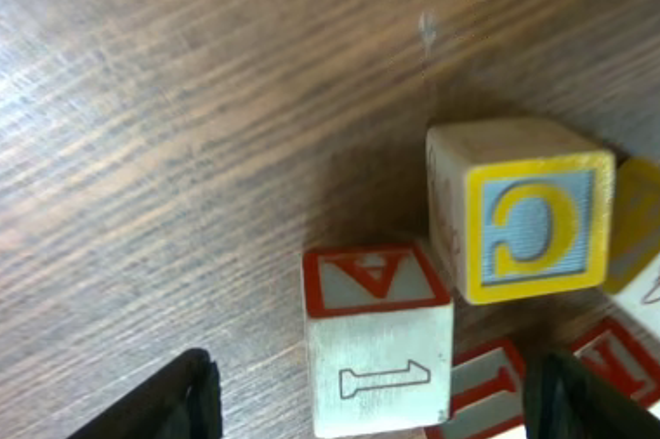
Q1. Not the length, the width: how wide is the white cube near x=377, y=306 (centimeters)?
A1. 2.8 cm.

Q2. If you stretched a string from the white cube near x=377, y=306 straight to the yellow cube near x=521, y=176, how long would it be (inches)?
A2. 1.5 in.

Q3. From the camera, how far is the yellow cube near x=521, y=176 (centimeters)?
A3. 10.3 cm.

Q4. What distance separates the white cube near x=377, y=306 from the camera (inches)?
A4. 4.3 in.

